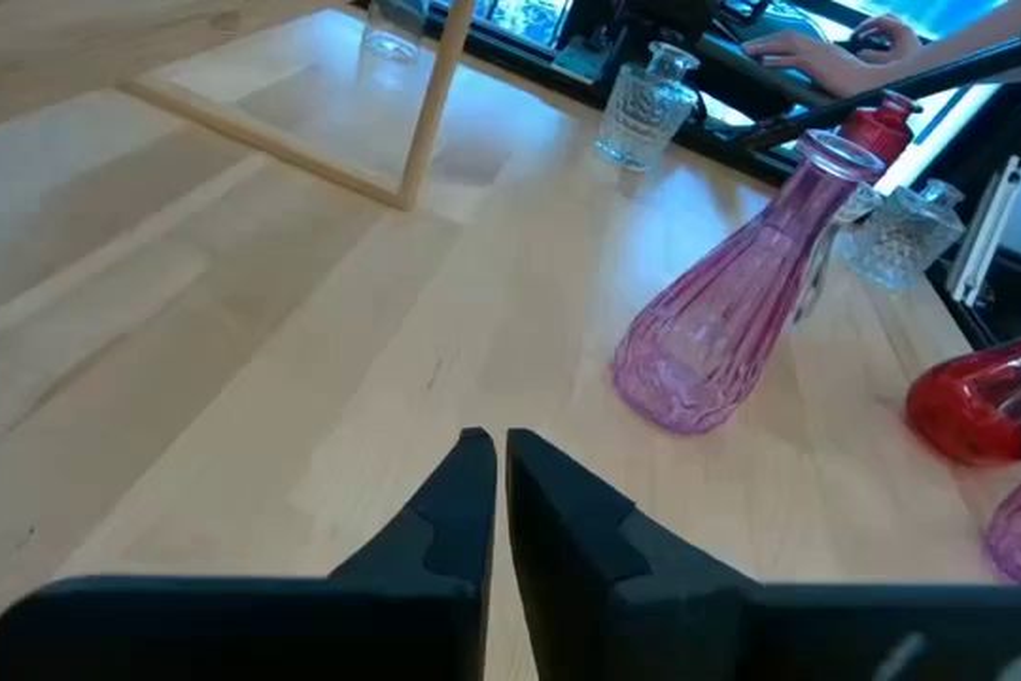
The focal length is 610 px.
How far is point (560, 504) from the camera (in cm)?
7.5
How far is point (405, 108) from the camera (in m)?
0.509
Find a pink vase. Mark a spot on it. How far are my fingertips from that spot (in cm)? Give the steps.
Where the fingertips would meet: at (495, 453), depth ~ 11.0 cm
Pink vase: at (694, 347), depth ~ 29.8 cm
Forward = object depth - fingertip depth = 29.8 - 11.0 = 18.8 cm
Right of the fingertips ~ 11.5 cm
Down from the fingertips ~ -1.9 cm
Distance = sqrt(forward**2 + right**2 + down**2) = sqrt(18.8**2 + 11.5**2 + (-1.9)**2) = 22.1 cm
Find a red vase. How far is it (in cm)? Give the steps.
Position in the image: (972, 398)
Edges: (971, 354), (971, 464)
Span in the image = 464 - 354 = 110 px
True span ~ 6.6 cm
Distance = focal length * true span / span in the image = 610 * 6.6 / 110 = 36.6 cm
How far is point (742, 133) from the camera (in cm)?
66.4
